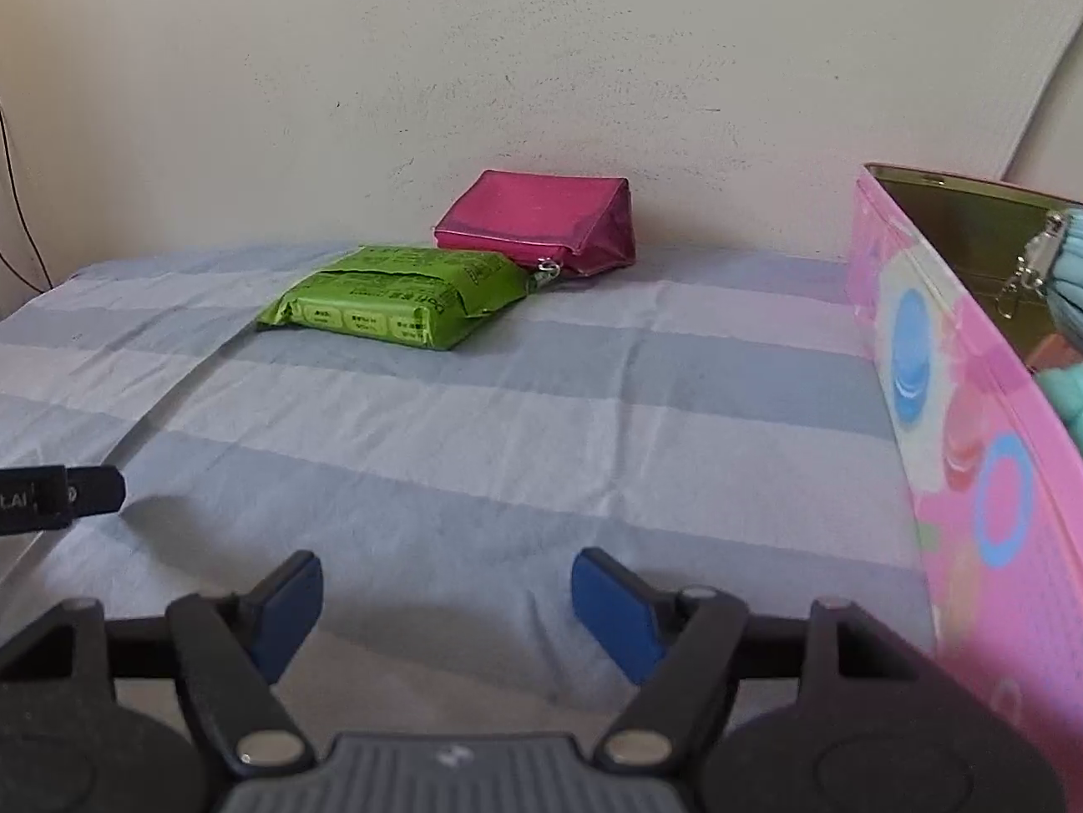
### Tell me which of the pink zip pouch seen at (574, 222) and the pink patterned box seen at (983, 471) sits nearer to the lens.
The pink patterned box

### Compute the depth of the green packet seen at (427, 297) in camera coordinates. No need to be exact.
29 centimetres

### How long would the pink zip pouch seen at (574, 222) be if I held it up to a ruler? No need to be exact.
11 centimetres

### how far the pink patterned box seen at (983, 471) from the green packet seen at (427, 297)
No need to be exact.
24 centimetres

